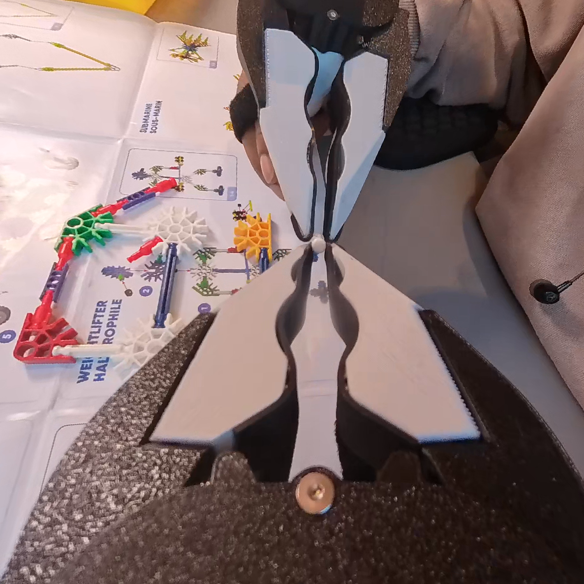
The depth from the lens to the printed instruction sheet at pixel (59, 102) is 10.4in.
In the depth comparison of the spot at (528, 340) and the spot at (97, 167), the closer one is the spot at (528, 340).
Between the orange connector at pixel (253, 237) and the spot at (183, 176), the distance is 3.0in.
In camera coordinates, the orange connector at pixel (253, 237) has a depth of 8.5in.
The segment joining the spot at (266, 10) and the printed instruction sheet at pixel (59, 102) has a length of 7.5in.
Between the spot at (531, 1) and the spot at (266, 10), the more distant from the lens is the spot at (531, 1).
